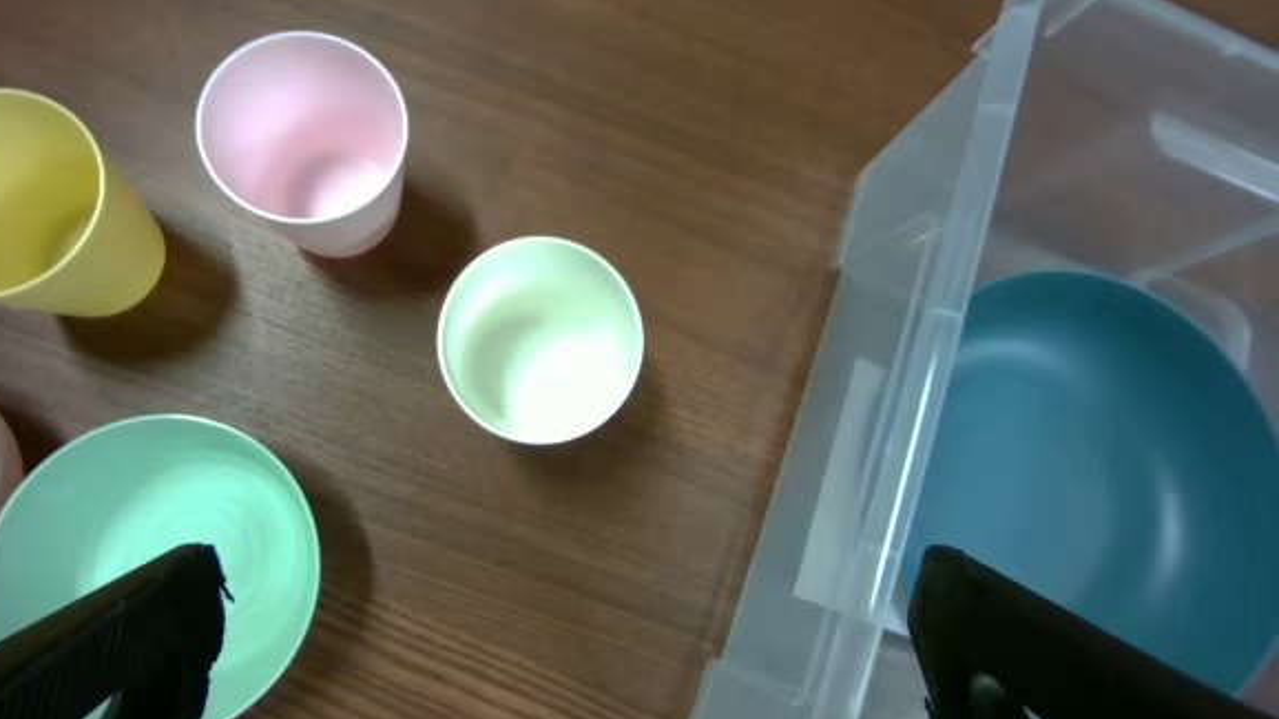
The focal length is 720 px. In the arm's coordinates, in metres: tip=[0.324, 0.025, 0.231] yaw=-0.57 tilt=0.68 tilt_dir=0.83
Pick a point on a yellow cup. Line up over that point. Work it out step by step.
Yellow cup: pixel (7, 224)
Spot straight below the gripper: (493, 512)
Error right in the picture ≈ -0.210 m
Error up in the picture ≈ 0.116 m
Picture right, in the arm's axes = (cos(yaw), sin(yaw)) = (cos(-0.57), sin(-0.57)) = (0.842, -0.540)
Picture up, in the arm's axes = (-sin(yaw), cos(yaw)) = (0.540, 0.842)
Move = error right × picture right + error up × picture up = -0.210 × (0.842, -0.540) + 0.116 × (0.540, 0.842) = (-0.114, 0.211) m
New position = tip + move = (0.324, 0.025) + (-0.114, 0.211) = (0.210, 0.236) m
Length of the move = √((-0.114)² + 0.211²) = 0.240 m
Lined up to begin with (within 0.02 m)? 0.240 ≥ 0.02, so no
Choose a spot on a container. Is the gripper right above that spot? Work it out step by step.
Container: pixel (1085, 160)
Spot straight below the gripper: (493, 512)
Error right in the picture ≈ 0.264 m
Error up in the picture ≈ 0.162 m
Picture right, in the arm's axes = (cos(yaw), sin(yaw)) = (cos(-0.57), sin(-0.57)) = (0.842, -0.540)
Picture up, in the arm's axes = (-sin(yaw), cos(yaw)) = (0.540, 0.842)
Move = error right × picture right + error up × picture up = 0.264 × (0.842, -0.540) + 0.162 × (0.540, 0.842) = (0.310, -0.006) m
New position = tip + move = (0.324, 0.025) + (0.310, -0.006) = (0.634, 0.019) m
Length of the move = √(0.310² + (-0.006)²) = 0.310 m
Lined up (within 0.02 m)? 0.310 ≥ 0.02, so no
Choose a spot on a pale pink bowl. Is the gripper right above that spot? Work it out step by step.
Pale pink bowl: pixel (302, 116)
Spot straight below the gripper: (493, 512)
Error right in the picture ≈ -0.092 m
Error up in the picture ≈ 0.171 m
Picture right, in the arm's axes = (cos(yaw), sin(yaw)) = (cos(-0.57), sin(-0.57)) = (0.842, -0.540)
Picture up, in the arm's axes = (-sin(yaw), cos(yaw)) = (0.540, 0.842)
Move = error right × picture right + error up × picture up = -0.092 × (0.842, -0.540) + 0.171 × (0.540, 0.842) = (0.015, 0.194) m
New position = tip + move = (0.324, 0.025) + (0.015, 0.194) = (0.339, 0.219) m
Length of the move = √(0.015² + 0.194²) = 0.195 m
Lined up (within 0.02 m)? 0.195 ≥ 0.02, so no
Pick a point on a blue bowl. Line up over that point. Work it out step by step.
Blue bowl: pixel (1098, 490)
Spot straight below the gripper: (493, 512)
Error right in the picture ≈ 0.305 m
Error up in the picture ≈ 0.013 m
Picture right, in the arm's axes = (cos(yaw), sin(yaw)) = (cos(-0.57), sin(-0.57)) = (0.842, -0.540)
Picture up, in the arm's axes = (-sin(yaw), cos(yaw)) = (0.540, 0.842)
Move = error right × picture right + error up × picture up = 0.305 × (0.842, -0.540) + 0.013 × (0.540, 0.842) = (0.264, -0.154) m
New position = tip + move = (0.324, 0.025) + (0.264, -0.154) = (0.588, -0.129) m
Length of the move = √(0.264² + (-0.154)²) = 0.306 m
Lined up to begin with (within 0.02 m)? 0.306 ≥ 0.02, so no
